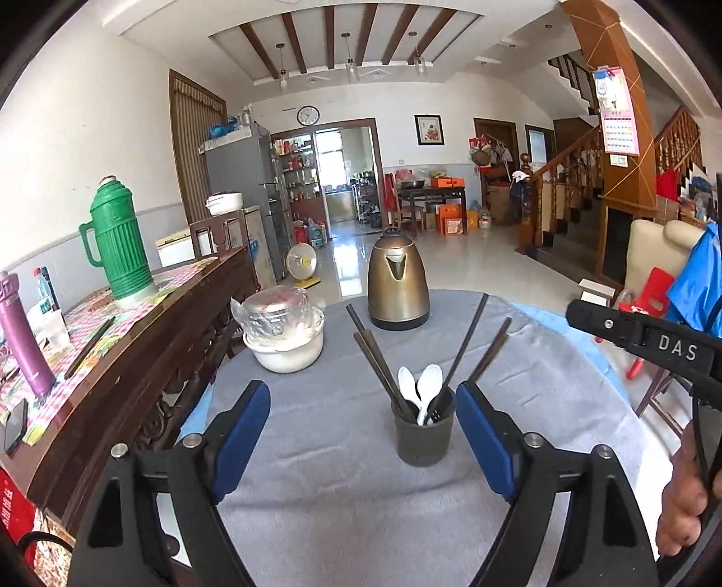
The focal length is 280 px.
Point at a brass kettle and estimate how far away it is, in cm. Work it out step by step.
Pixel: (396, 281)
Opposite edges: (395, 228), (400, 331)
Size in the image = sqrt((400 - 395)**2 + (331 - 228)**2) = 103 px
True size ~ 24.1 cm
Depth = focal length * true size / size in the image = 280 * 24.1 / 103 = 65.5 cm
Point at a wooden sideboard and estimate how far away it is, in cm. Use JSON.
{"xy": [136, 342], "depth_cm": 34.7}
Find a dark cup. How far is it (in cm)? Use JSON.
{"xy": [423, 438], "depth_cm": 29.5}
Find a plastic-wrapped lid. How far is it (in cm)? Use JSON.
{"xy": [285, 336], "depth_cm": 50.8}
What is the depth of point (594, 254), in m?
1.879
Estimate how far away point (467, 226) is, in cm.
407.7
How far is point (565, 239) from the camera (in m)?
2.315
